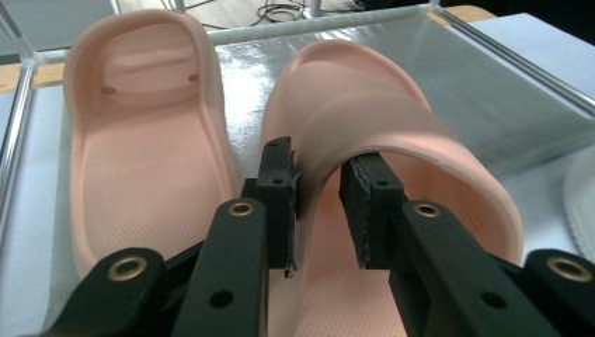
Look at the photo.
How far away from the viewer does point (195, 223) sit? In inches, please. 5.8 inches
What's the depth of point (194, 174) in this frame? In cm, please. 16.8 centimetres
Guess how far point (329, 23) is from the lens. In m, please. 0.356 metres
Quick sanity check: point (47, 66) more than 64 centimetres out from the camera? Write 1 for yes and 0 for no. 0
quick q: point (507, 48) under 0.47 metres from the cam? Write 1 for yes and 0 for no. 1
